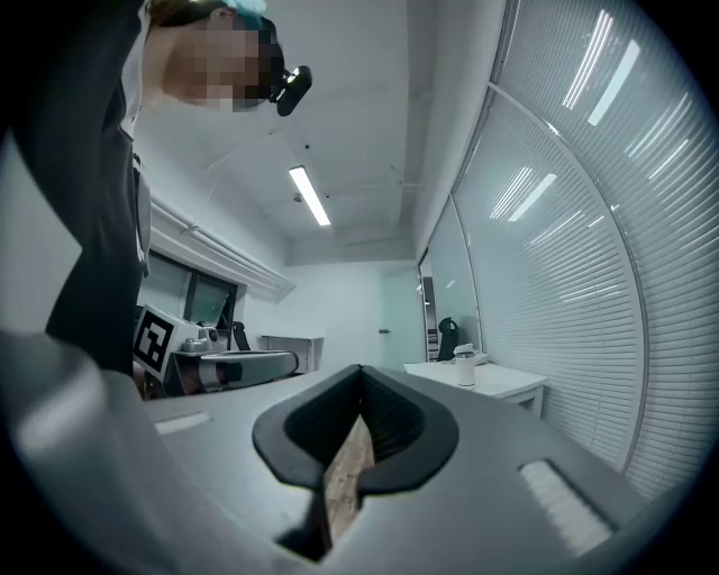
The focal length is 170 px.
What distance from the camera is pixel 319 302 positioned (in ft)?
11.519

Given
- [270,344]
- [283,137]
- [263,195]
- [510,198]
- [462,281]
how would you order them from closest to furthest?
[510,198]
[462,281]
[283,137]
[263,195]
[270,344]

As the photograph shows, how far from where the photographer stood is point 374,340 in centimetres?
315.2

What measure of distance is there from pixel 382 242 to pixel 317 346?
2.640m

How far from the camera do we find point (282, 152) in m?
1.920

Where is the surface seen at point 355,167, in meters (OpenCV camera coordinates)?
(-0.122, -1.813, 2.368)

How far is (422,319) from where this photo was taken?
3133 millimetres

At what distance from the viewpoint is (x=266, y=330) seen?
3.203 m

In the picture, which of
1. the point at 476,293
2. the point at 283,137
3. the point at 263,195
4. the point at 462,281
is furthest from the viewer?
the point at 263,195

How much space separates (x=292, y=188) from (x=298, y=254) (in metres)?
1.690

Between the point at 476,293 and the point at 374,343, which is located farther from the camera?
the point at 374,343

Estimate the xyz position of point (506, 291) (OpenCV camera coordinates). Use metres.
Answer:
(0.902, 0.052, 0.890)

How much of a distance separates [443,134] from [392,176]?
1165mm

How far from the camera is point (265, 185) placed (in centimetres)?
244.8

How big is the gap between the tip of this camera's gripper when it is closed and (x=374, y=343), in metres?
3.235

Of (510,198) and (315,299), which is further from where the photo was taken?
(315,299)

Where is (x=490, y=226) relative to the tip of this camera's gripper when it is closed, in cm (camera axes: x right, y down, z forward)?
(90.4, -45.6, 89.9)

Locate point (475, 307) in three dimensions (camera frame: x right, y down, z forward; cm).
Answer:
(91.7, 19.5, 123.4)

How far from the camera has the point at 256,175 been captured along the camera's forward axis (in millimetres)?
2219

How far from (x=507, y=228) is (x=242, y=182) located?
139.93 inches

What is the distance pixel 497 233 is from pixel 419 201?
7.045 ft

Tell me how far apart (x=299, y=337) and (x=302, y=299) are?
912mm

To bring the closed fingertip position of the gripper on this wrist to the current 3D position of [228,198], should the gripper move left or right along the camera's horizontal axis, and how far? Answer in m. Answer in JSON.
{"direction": "left", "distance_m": 2.146}

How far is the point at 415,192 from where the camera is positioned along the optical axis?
285.3 cm

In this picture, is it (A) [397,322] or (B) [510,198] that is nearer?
(B) [510,198]

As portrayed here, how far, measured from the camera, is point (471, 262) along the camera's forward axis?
1318mm

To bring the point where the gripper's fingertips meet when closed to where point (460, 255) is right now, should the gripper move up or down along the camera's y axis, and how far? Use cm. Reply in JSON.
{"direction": "up", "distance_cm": 32.6}
